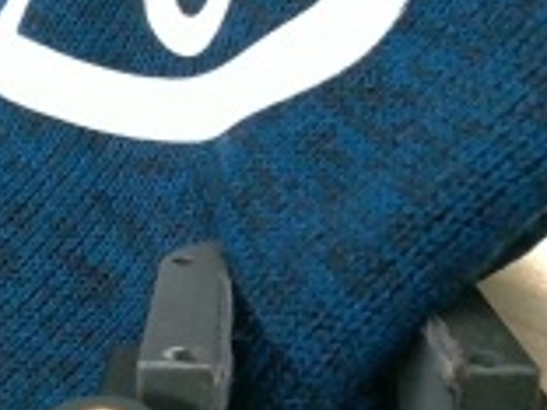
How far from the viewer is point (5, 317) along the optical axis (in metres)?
0.110

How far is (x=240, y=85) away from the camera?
9.8 cm

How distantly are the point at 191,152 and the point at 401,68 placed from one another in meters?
0.032

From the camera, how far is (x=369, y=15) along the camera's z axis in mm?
89

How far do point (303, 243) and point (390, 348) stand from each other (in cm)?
1.5

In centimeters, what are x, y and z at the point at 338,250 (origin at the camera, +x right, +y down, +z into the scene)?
(0.7, 0.5, 8.1)

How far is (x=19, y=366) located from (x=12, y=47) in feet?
0.195

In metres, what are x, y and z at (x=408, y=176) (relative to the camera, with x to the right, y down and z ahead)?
(0.014, -0.003, 0.081)

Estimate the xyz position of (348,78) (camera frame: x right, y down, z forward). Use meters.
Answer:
(0.008, -0.014, 0.089)

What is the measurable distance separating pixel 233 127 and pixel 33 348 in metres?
0.043

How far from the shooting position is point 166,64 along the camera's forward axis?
110mm

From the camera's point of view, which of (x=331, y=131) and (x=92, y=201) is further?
(x=92, y=201)

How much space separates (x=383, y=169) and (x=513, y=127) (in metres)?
0.014

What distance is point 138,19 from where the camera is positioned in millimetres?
117

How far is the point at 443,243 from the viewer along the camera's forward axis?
0.078 metres

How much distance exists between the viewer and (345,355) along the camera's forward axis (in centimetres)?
7.9

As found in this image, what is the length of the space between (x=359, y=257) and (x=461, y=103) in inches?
0.74

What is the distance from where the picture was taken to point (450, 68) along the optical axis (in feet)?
0.268

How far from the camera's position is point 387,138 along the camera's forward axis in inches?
3.29

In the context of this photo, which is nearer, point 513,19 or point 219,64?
point 513,19

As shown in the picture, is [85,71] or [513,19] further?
[85,71]
